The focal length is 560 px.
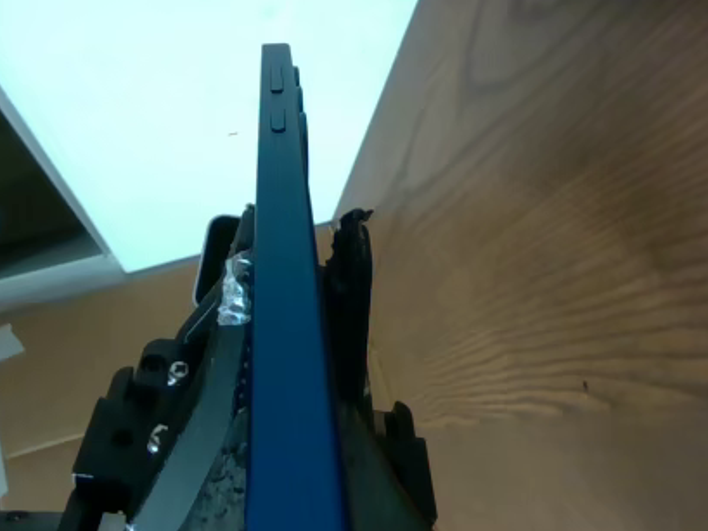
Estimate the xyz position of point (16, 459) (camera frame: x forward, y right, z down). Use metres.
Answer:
(0.737, -0.474, 0.274)

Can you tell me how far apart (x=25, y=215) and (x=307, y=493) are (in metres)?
0.94

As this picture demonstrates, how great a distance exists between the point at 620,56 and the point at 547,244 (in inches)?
5.45

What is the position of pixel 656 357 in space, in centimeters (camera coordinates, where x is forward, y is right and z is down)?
(34.0, 16.8, 5.1)

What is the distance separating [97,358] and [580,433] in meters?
0.66

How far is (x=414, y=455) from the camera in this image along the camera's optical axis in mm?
181

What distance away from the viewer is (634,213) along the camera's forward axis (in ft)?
1.07

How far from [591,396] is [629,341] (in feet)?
0.22

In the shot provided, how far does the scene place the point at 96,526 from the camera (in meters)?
0.14

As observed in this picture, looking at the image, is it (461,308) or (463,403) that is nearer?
(461,308)

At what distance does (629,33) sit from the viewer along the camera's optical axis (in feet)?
0.97

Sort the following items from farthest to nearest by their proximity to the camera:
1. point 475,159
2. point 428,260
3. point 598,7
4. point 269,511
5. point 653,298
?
1. point 428,260
2. point 475,159
3. point 653,298
4. point 598,7
5. point 269,511

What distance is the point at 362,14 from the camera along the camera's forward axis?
46.6cm

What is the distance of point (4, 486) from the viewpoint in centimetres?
72.2

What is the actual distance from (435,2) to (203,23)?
183 mm

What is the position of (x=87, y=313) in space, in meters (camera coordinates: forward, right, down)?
(0.817, -0.409, 0.075)

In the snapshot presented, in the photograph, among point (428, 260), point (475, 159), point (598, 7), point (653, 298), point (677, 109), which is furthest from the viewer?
point (428, 260)

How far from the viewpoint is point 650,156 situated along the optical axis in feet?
1.00

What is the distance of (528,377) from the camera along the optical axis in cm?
47.7

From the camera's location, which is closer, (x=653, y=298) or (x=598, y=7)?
(x=598, y=7)

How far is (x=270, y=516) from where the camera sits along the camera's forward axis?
61 millimetres

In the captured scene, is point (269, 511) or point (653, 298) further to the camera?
point (653, 298)

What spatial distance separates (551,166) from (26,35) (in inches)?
14.74
